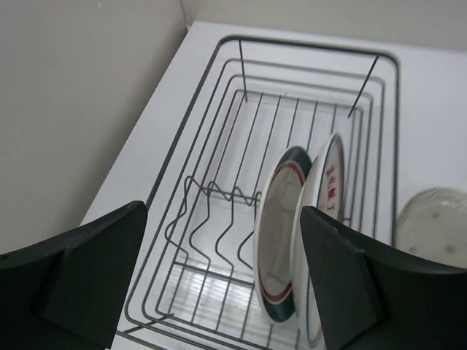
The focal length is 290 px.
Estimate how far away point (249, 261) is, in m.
0.376
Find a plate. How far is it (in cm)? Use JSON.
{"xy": [286, 180], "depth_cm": 29.0}
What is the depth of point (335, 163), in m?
0.319
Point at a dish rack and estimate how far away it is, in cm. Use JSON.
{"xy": [270, 95], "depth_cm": 50.2}
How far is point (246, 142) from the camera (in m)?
0.462
